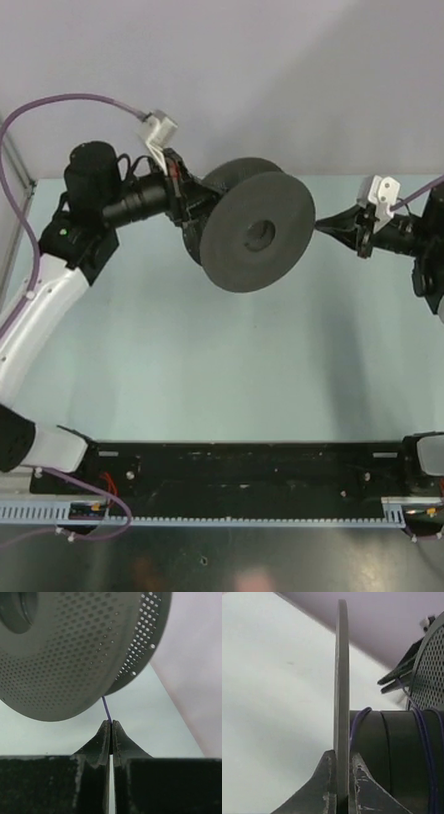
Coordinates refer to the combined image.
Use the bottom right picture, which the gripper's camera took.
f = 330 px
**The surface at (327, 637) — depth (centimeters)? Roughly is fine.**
82 centimeters

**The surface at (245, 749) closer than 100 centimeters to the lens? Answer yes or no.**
yes

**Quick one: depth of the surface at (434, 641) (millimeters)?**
216 millimeters

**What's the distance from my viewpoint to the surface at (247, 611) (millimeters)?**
778 millimeters

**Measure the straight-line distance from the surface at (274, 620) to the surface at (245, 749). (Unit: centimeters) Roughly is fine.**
36 centimeters

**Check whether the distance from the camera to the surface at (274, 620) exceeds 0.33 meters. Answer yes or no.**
yes

